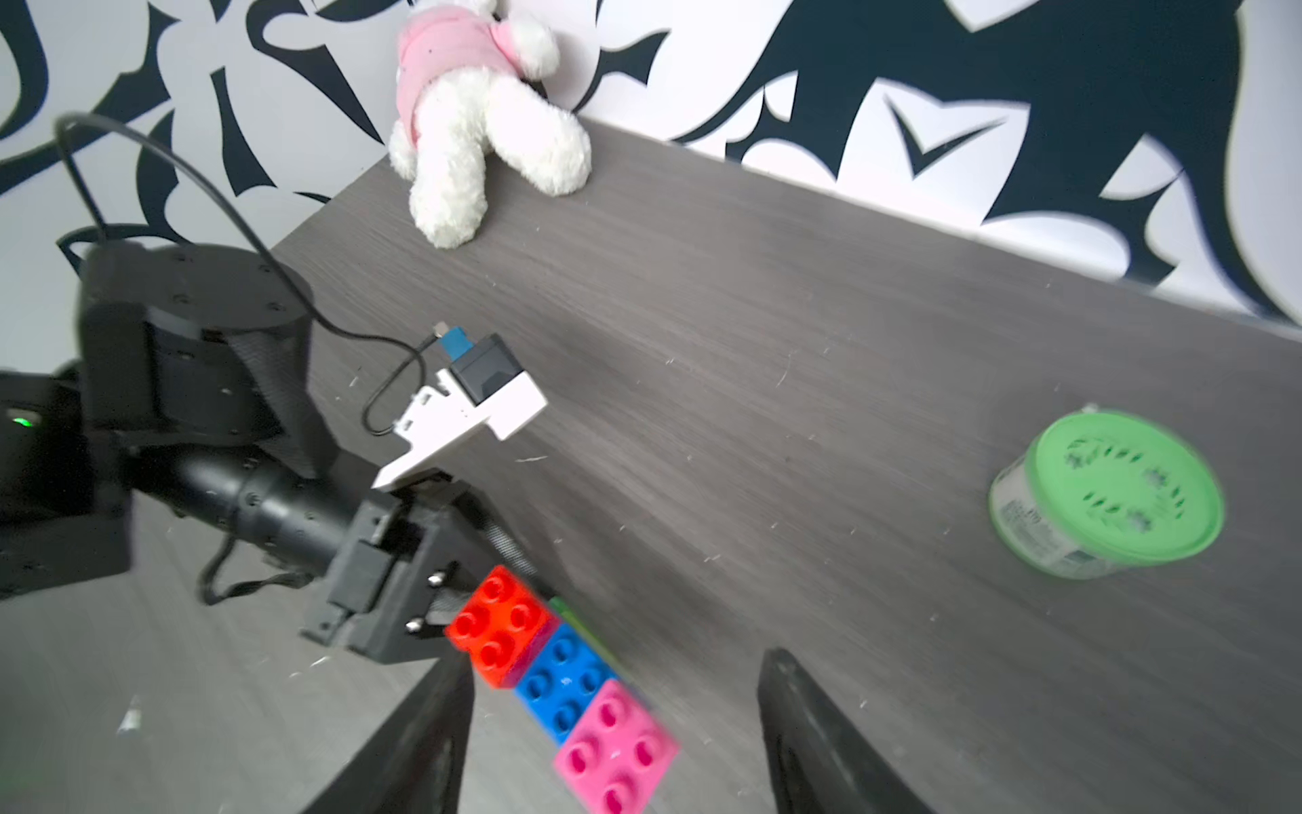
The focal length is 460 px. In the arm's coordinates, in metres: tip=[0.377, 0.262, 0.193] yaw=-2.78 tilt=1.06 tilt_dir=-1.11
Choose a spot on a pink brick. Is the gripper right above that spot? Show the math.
Pink brick: at (615, 747)
Spot straight below the gripper: (694, 709)
Offset right in the picture: about -0.020 m
Offset up in the picture: about -0.014 m
Picture right, in the arm's axes = (cos(yaw), sin(yaw)) = (cos(-2.78), sin(-2.78)) = (-0.935, -0.354)
Picture up, in the arm's axes = (-sin(yaw), cos(yaw)) = (0.354, -0.935)
Move = offset right * picture right + offset up * picture up = -0.020 * (-0.935, -0.354) + (-0.014) * (0.354, -0.935) = (0.014, 0.020) m
Goal = tip + move = (0.377, 0.262) + (0.014, 0.020) = (0.391, 0.282) m
Distance to move = sqrt(0.014^2 + 0.020^2) = 0.024 m
Lined up (within 0.02 m)? 0.024 >= 0.02, so no
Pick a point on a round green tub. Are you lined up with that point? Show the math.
Round green tub: at (1113, 486)
Spot straight below the gripper: (694, 709)
Offset right in the picture: about 0.203 m
Offset up in the picture: about 0.081 m
Picture right, in the arm's axes = (cos(yaw), sin(yaw)) = (cos(-2.78), sin(-2.78)) = (-0.935, -0.354)
Picture up, in the arm's axes = (-sin(yaw), cos(yaw)) = (0.354, -0.935)
Move = offset right * picture right + offset up * picture up = 0.203 * (-0.935, -0.354) + 0.081 * (0.354, -0.935) = (-0.161, -0.148) m
Goal = tip + move = (0.377, 0.262) + (-0.161, -0.148) = (0.216, 0.114) m
Distance to move = sqrt((-0.161)^2 + (-0.148)^2) = 0.219 m
Lined up (within 0.02 m)? 0.219 >= 0.02, so no
